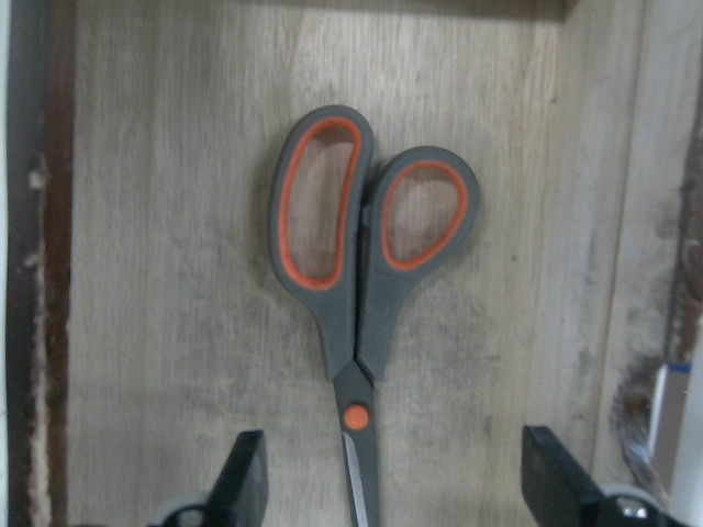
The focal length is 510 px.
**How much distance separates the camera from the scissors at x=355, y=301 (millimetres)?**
196 mm.

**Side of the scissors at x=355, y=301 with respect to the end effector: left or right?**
Left.

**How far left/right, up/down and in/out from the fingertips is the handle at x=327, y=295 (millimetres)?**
Left: 22 mm, then up: 42 mm, then forward: 38 mm.

